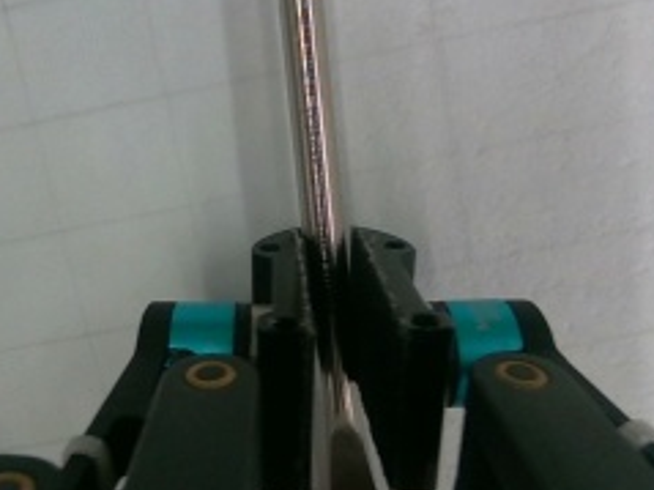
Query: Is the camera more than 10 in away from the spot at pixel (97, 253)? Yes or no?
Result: no
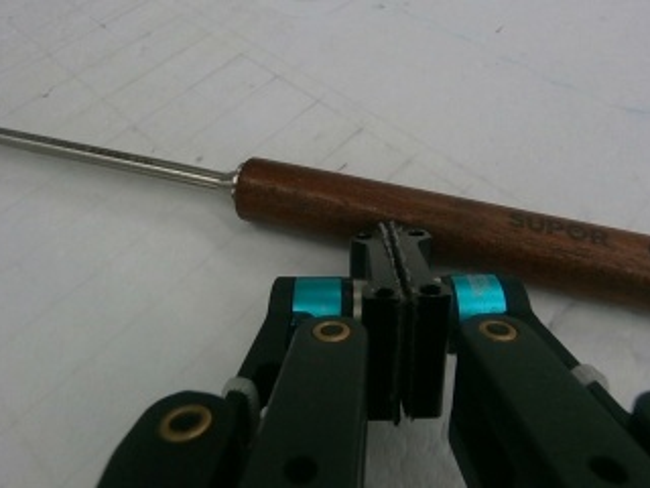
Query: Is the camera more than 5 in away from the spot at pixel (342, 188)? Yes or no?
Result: no
